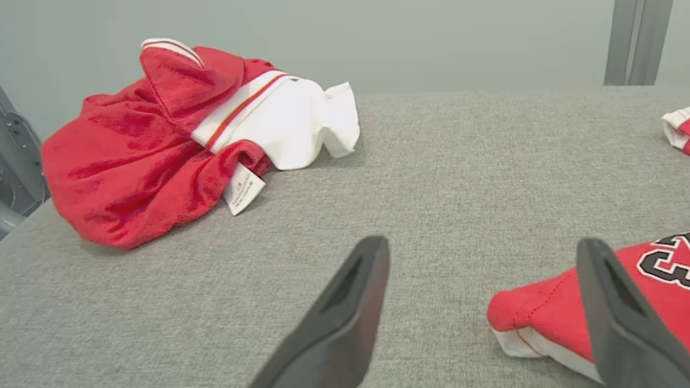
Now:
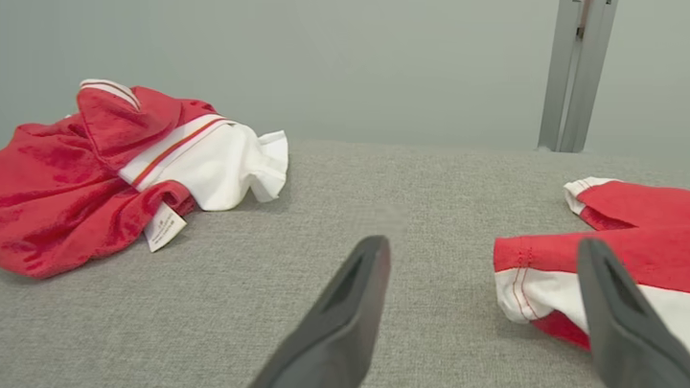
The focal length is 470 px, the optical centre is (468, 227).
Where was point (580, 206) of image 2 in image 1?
[683, 139]
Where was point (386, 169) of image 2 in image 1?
[459, 114]
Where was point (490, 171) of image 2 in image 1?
[572, 108]
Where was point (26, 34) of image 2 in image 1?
[80, 12]
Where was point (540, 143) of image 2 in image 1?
[606, 79]
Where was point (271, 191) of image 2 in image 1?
[346, 144]
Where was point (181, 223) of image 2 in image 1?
[260, 184]
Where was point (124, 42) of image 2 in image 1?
[173, 11]
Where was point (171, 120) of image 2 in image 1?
[235, 77]
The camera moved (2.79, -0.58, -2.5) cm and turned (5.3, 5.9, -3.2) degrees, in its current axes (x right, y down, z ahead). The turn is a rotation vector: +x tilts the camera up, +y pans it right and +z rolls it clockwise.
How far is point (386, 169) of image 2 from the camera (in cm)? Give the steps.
Same point in image 1: (459, 114)
Lens distortion: small
Corrected for the turn = (459, 114) rotated by (-5.3, -5.9, 3.2) degrees = (416, 157)
Disparity in x = 416 - 386 = 30 px
Pixels from centre = 416 - 468 = -52 px
Depth = (focal length × move right - pixels from centre × move ahead) / disparity = (470 × 2.79 - (-52) × (-2.5)) / 30 = (1311.3 - 130) / 30 = 1181.3 / 30 = 39.4 cm
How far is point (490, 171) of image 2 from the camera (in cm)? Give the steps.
Same point in image 1: (572, 108)
Lens distortion: small
Corrected for the turn = (572, 108) rotated by (-5.3, -5.9, 3.2) degrees = (526, 159)
Disparity in x = 526 - 490 = 36 px
Pixels from centre = 526 - 468 = 58 px
Depth = (focal length × move right - pixels from centre × move ahead) / disparity = (470 × 2.79 - 58 × (-2.5)) / 36 = (1311.3 - (-145)) / 36 = 1456.3 / 36 = 40.5 cm
